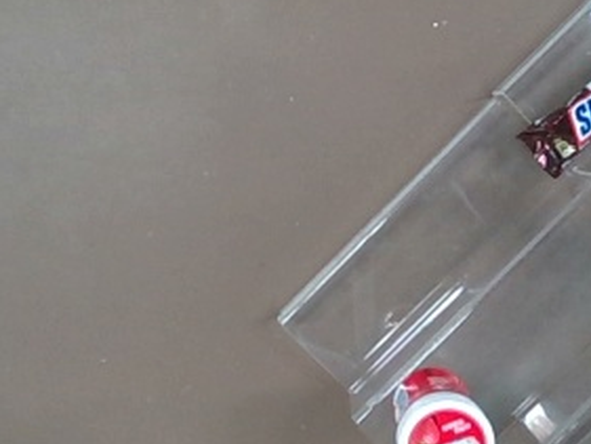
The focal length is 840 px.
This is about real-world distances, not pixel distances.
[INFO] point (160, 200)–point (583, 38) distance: 33 cm.
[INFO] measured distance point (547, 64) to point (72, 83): 34 cm.
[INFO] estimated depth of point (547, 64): 59 cm.
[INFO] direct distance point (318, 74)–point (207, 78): 8 cm.
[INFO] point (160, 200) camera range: 61 cm.
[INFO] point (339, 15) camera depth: 60 cm.
